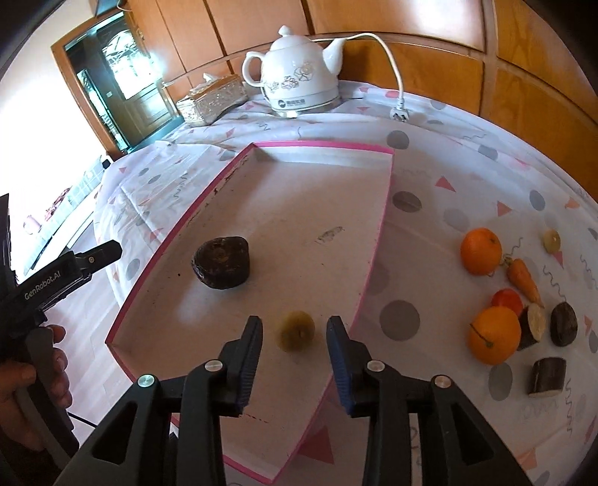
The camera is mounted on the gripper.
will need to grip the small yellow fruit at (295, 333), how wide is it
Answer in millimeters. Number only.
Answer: 25
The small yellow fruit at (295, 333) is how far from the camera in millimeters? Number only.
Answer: 144
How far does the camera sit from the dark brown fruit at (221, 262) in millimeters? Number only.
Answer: 176
